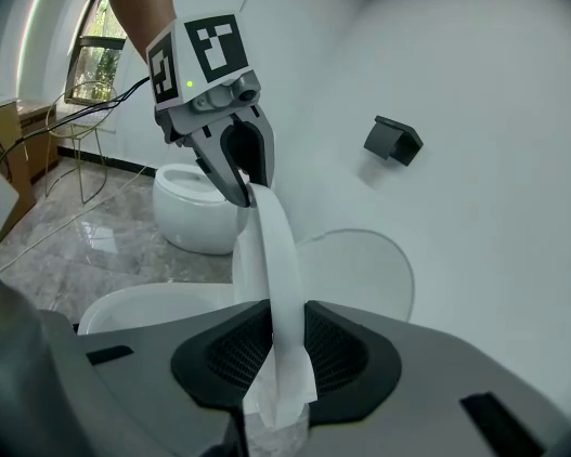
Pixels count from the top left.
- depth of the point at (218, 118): 13.3 cm
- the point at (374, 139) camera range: 49.4 cm
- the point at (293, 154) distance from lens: 118.1 cm
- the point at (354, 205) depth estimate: 65.3 cm
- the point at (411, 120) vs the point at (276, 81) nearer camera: the point at (411, 120)
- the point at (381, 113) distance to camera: 56.6 cm
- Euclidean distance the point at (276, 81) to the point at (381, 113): 98.0 cm
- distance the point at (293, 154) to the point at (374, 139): 77.7 cm
